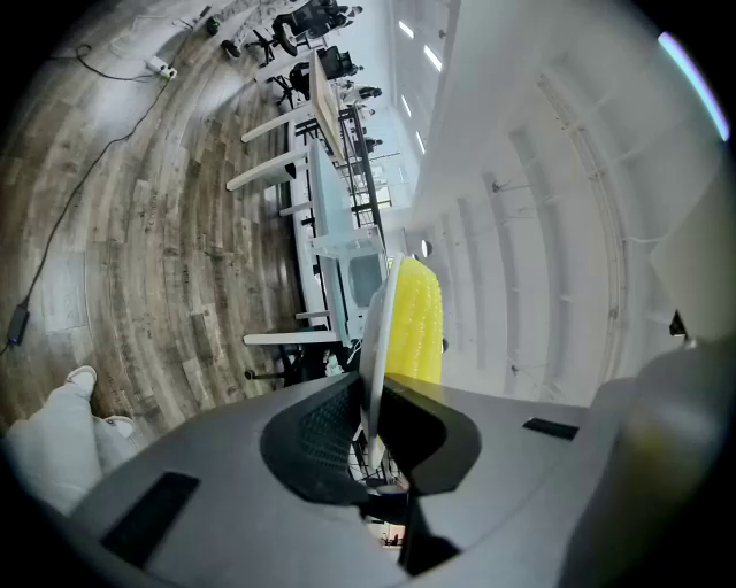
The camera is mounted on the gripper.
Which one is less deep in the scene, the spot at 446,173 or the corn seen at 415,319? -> corn seen at 415,319
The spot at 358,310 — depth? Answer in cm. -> 88.7
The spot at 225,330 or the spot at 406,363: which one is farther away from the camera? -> spot at 225,330
